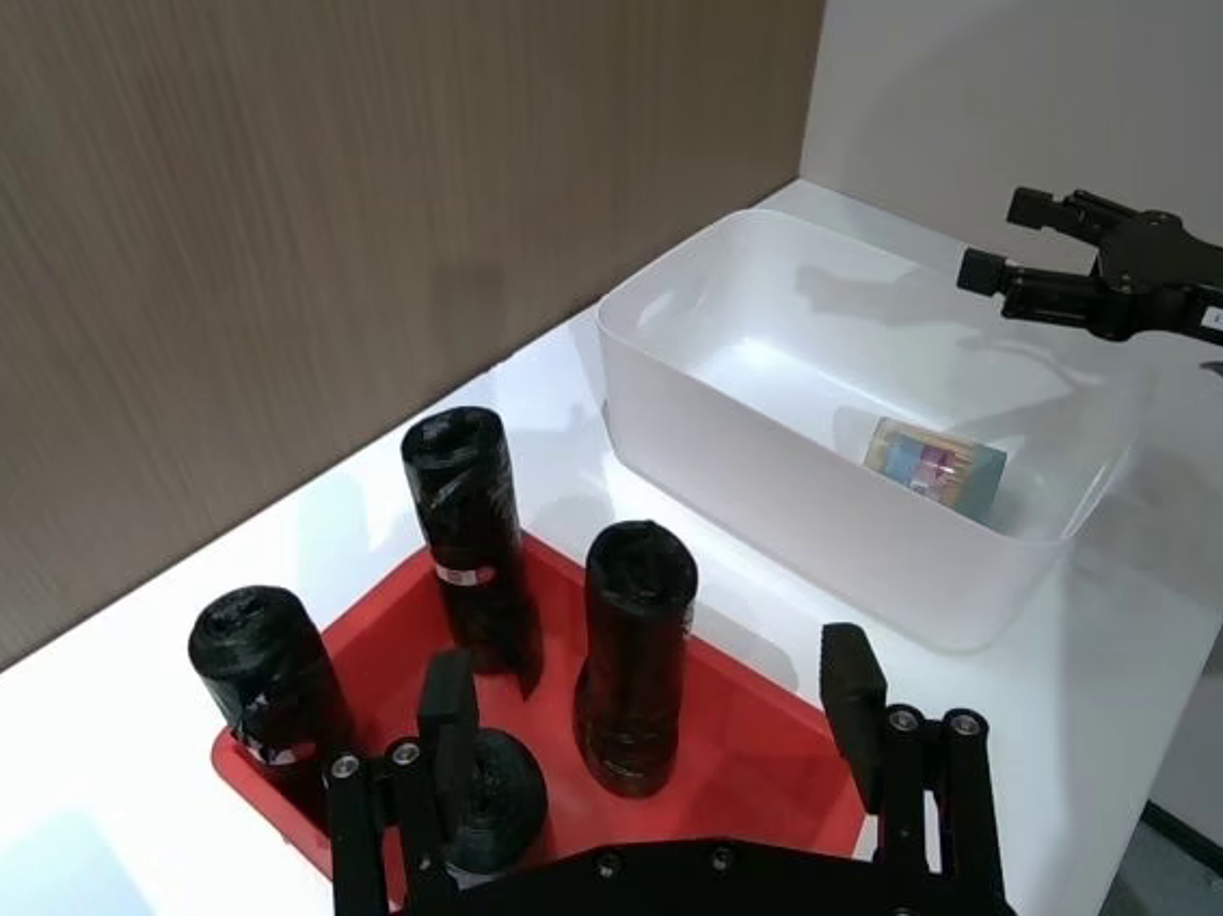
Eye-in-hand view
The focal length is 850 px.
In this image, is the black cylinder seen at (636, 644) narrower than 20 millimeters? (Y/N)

N

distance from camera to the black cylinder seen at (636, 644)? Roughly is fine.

32 centimeters

